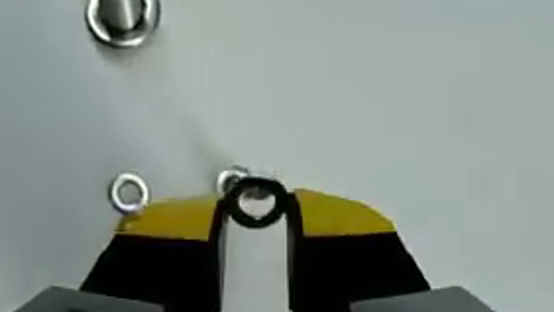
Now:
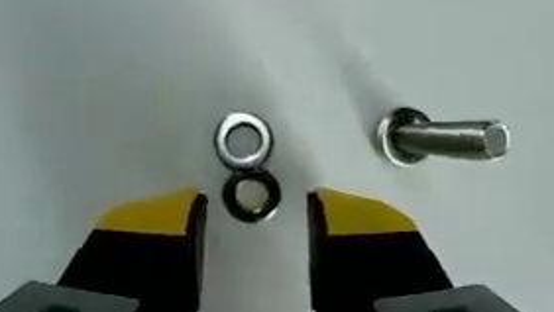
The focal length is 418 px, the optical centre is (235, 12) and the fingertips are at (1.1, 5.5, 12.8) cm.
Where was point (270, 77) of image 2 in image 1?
[146, 148]
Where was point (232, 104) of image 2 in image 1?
[122, 167]
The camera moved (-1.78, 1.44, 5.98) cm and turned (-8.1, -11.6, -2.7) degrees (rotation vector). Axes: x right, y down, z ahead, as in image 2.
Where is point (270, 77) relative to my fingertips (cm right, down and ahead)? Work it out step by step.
In image 1: (146, 148)
Lens distortion: too large to triangulate
Depth by eye ≈ 14.2 cm
Right of the camera = (x - centre x) × depth / focal length = (270 - 235) × 14.2 / 418 = 1.2 cm
Down from the camera = (y - centre y) × depth / focal length = (77 - 12) × 14.2 / 418 = 2.2 cm
From the fingertips = (right, down, depth) - fingertips = (1.2, 2.2, 14.2) - (1.1, 5.5, 12.8) = (0.1, -3.3, 1.4) cm
Between the fingers? no
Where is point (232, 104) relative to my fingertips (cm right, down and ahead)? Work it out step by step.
In image 1: (122, 167)
Lens distortion: too large to triangulate
Depth by eye ≈ 13.9 cm
Right of the camera = (x - centre x) × depth / focal length = (232 - 235) × 13.9 / 418 = -0.1 cm
Down from the camera = (y - centre y) × depth / focal length = (104 - 12) × 13.9 / 418 = 3.1 cm
From the fingertips = (right, down, depth) - fingertips = (-0.1, 3.1, 13.9) - (1.1, 5.5, 12.8) = (-1.2, -2.4, 1.1) cm
Between the fingers? no
